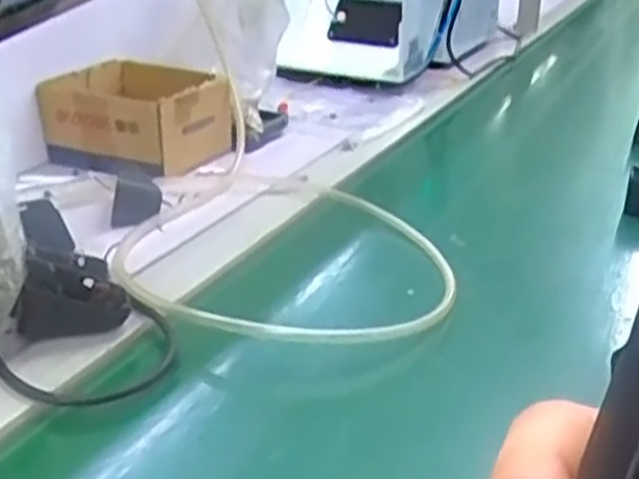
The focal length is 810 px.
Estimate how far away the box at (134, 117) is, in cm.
83.3
